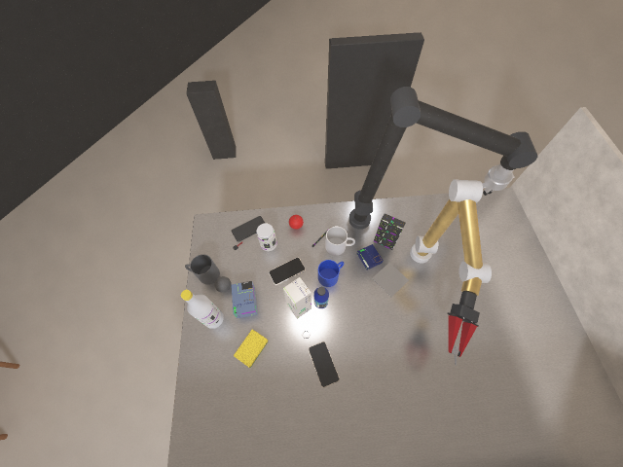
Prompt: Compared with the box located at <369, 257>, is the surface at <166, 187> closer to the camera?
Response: No

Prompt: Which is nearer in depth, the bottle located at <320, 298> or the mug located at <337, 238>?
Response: Going with the bottle.

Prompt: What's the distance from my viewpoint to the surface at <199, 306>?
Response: Estimated at 3 feet.

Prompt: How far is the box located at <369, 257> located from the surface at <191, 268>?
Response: Looks like 2 feet.

